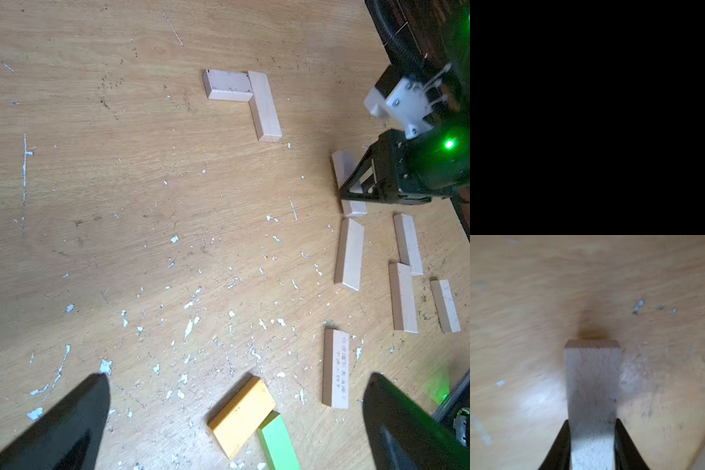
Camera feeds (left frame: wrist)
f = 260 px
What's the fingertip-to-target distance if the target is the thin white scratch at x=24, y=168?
23.8 cm
